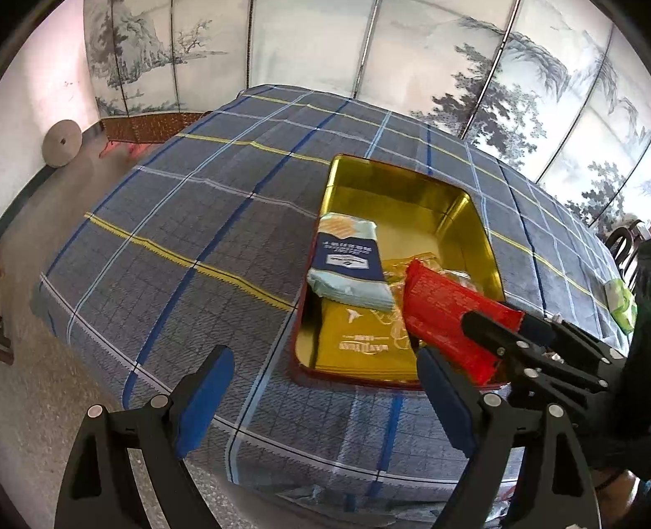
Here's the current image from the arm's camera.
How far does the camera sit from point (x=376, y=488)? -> 126 mm
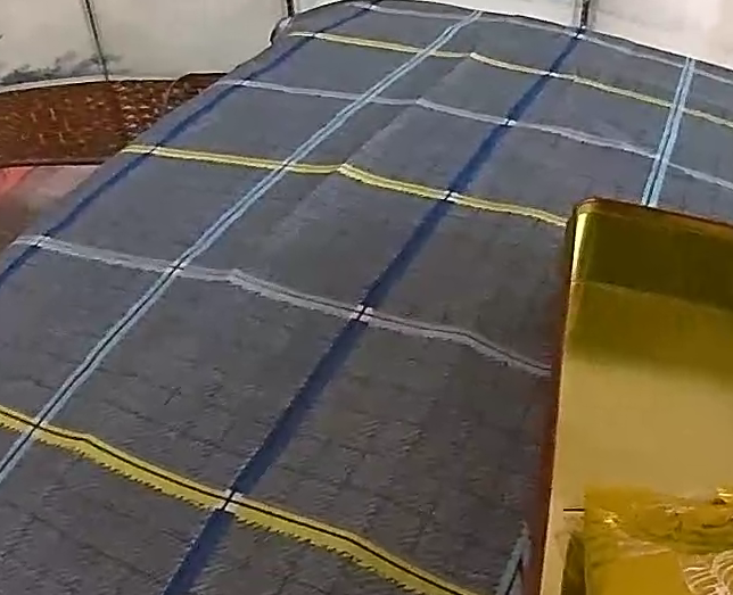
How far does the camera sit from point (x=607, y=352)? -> 288 mm
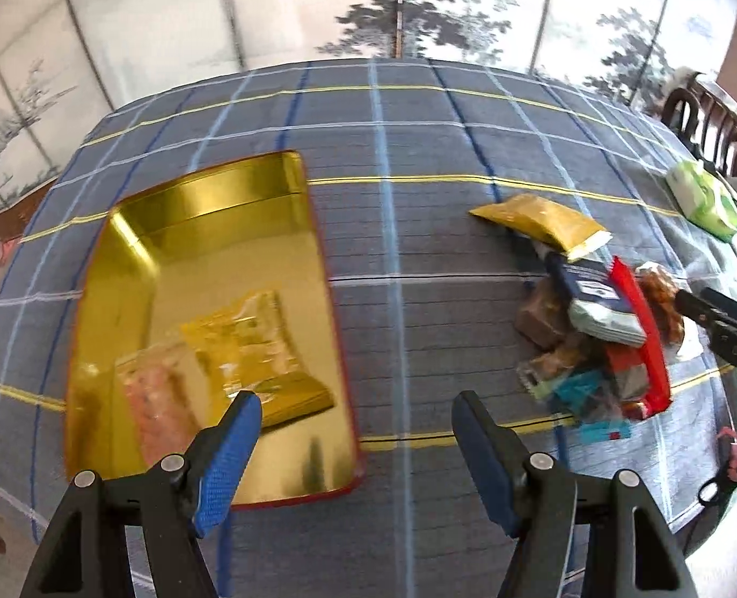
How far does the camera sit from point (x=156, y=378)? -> 172 mm
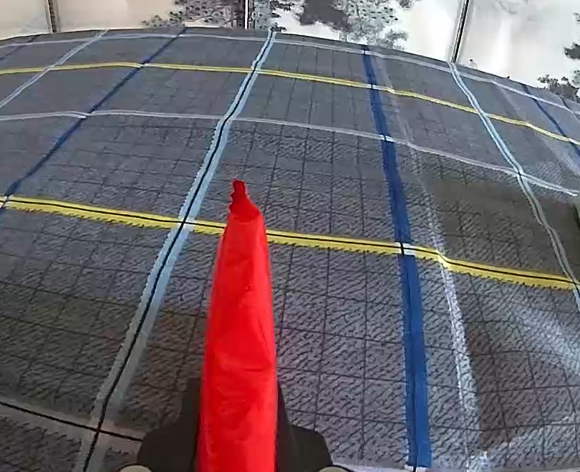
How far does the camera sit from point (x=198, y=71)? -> 359 mm
